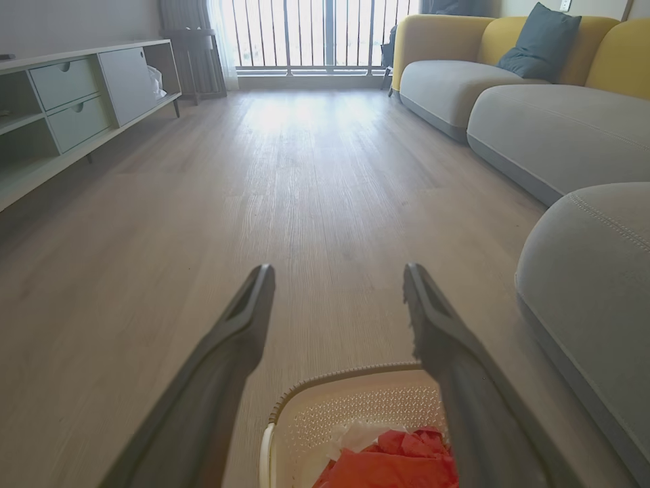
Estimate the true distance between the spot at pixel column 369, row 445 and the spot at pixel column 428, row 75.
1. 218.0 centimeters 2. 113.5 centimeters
1. 218.0 centimeters
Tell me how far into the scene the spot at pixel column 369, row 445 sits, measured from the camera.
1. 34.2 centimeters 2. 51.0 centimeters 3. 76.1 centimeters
2. 51.0 centimeters
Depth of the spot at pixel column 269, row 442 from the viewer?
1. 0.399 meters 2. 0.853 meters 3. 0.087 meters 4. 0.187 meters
1. 0.399 meters
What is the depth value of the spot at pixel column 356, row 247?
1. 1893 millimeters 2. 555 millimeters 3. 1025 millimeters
3. 1025 millimeters
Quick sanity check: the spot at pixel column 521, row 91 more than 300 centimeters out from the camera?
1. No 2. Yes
1. No
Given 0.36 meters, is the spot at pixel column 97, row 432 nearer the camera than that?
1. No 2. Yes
1. No
